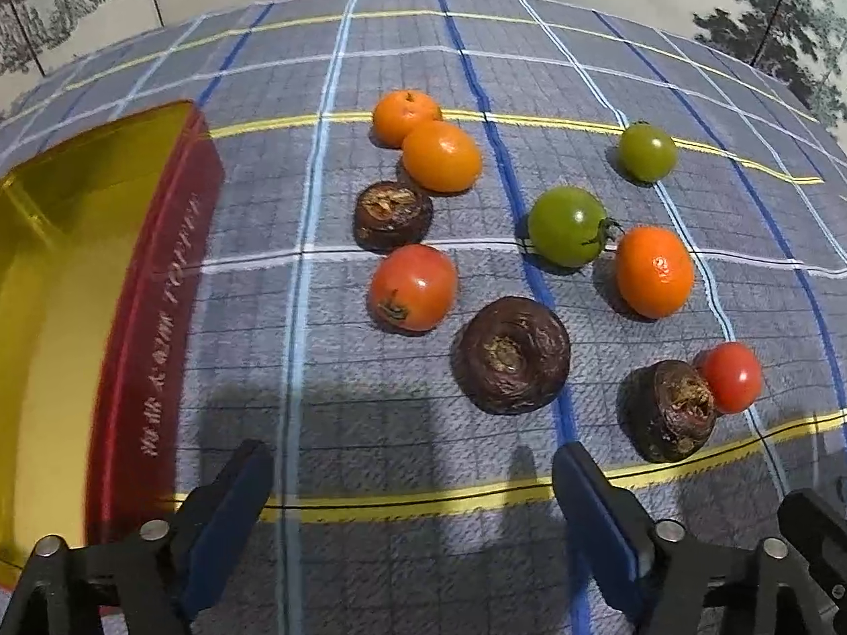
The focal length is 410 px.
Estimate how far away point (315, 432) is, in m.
0.146
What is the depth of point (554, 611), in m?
0.114
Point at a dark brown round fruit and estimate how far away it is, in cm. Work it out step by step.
Position in the image: (511, 354)
Endpoints: (511, 296), (511, 413)
Apparent size = 413 - 296 = 117 px
True size ≈ 4.1 cm
Depth = focal length × true size / apparent size = 410 × 4.1 / 117 = 14.4 cm
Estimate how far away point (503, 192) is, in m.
0.201
